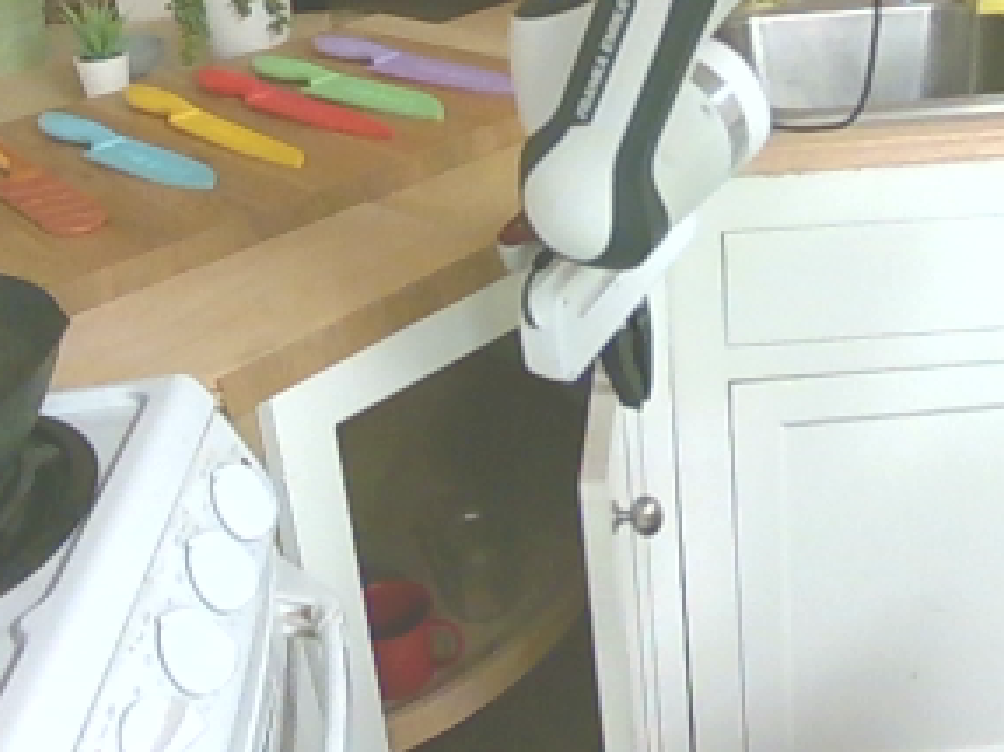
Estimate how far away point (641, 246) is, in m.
0.815
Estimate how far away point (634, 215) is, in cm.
80.1
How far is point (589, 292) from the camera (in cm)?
97.7
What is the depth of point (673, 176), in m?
0.814
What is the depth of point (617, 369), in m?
1.063
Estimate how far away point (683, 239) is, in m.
1.074
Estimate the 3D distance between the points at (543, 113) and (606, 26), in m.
0.167
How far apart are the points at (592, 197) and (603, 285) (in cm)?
20.0
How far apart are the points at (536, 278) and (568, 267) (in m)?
0.030
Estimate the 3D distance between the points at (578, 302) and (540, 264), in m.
0.047
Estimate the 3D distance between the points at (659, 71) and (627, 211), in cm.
9.3
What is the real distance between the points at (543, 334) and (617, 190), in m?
0.189
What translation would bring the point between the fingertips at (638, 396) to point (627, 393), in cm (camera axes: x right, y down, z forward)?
-0.8, -0.4, -1.0
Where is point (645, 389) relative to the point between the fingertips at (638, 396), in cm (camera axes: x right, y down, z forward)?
0.5, -0.8, -1.6
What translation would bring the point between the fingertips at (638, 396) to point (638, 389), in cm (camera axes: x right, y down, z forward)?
-0.1, -0.9, -2.2
